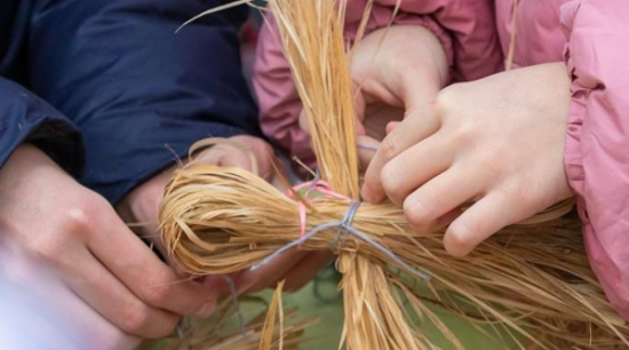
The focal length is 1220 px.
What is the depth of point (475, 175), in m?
0.546
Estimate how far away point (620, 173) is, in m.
0.527
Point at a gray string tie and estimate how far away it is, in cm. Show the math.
Position in the image: (344, 232)
Opposite edges: (255, 264), (429, 276)
Size in the image = sqrt((429 - 255)^2 + (276 - 264)^2) = 174 px
Physical size: about 8.5 cm
Distance from the camera = focal length * physical size / size in the image = 1220 * 8.5 / 174 = 59.6 cm
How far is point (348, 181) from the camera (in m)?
0.619
